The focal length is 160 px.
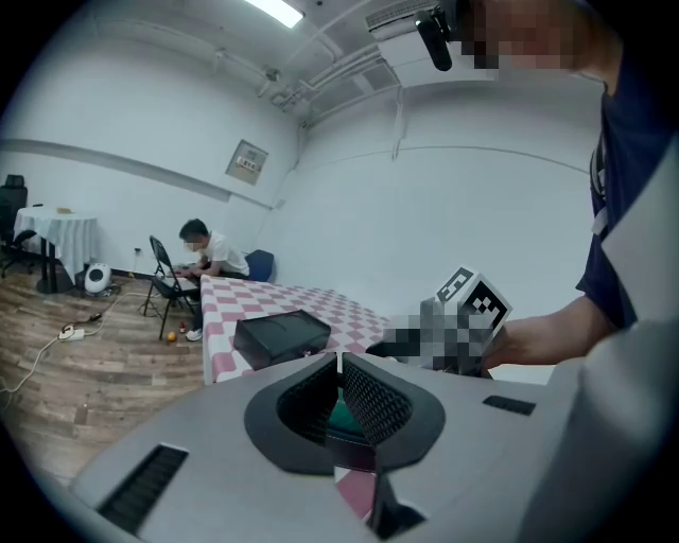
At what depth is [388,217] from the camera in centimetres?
115.4

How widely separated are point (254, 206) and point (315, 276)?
1.570m

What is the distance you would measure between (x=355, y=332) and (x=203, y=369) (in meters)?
1.126

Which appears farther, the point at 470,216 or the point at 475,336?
the point at 470,216

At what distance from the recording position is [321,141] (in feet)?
6.188

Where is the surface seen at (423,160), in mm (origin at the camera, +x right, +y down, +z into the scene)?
(662, -872, 1014)

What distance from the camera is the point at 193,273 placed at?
51.14 inches

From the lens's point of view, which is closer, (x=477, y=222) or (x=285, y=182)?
(x=477, y=222)

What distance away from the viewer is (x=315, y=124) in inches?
79.01

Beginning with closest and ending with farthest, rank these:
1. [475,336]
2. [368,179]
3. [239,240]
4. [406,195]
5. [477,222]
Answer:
[475,336], [477,222], [406,195], [368,179], [239,240]

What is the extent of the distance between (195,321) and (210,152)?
205.8 centimetres

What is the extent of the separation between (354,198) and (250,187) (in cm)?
163.9

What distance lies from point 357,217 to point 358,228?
0.338 ft

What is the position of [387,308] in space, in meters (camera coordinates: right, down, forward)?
(0.342, 0.253, 1.080)

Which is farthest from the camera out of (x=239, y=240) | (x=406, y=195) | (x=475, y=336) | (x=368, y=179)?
(x=239, y=240)

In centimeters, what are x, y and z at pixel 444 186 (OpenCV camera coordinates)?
(72.9, -59.9, 91.6)

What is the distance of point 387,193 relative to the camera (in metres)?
1.183

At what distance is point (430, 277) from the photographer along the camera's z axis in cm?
93.0

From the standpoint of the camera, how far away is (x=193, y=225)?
3.375 feet

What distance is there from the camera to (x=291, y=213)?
2016 millimetres

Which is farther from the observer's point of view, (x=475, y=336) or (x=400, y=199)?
(x=400, y=199)

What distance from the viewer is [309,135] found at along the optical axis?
2.149m

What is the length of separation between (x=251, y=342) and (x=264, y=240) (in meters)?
2.256
